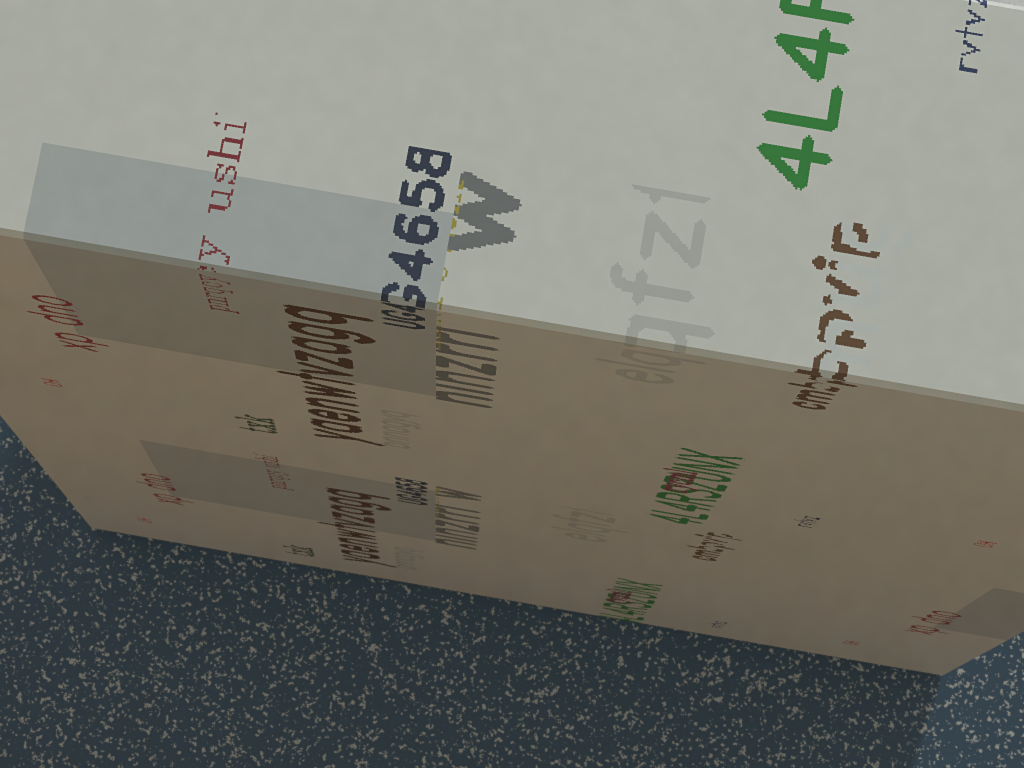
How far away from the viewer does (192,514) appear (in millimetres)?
605

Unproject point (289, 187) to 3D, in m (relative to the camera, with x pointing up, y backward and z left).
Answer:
(0.025, -0.374, 0.029)

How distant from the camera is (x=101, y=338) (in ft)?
1.412

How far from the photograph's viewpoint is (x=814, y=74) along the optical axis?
0.379 metres

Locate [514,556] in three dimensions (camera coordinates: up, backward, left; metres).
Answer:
(-0.035, -0.584, -0.001)

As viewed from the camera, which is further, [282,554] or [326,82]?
[282,554]

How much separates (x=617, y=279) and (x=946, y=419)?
4.9 centimetres

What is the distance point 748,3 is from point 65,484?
0.836ft

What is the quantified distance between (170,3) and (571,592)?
0.269 meters

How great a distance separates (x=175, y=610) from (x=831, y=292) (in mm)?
310

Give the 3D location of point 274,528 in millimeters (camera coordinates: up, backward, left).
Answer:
(-30, -604, 49)

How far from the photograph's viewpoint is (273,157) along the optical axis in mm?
375

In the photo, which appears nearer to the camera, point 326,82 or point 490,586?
point 326,82

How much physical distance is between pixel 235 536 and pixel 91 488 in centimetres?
4.6

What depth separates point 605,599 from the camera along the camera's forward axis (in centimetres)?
62.5

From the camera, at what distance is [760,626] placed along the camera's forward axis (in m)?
0.625

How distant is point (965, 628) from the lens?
1.885ft

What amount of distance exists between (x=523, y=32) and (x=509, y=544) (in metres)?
0.205

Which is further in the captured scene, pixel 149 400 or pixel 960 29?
pixel 149 400

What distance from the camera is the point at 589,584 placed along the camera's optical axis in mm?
606

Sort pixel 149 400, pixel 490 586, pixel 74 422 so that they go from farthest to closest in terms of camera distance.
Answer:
pixel 490 586 → pixel 74 422 → pixel 149 400

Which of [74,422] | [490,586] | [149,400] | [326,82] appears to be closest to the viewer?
[326,82]

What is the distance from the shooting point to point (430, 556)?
0.606 m
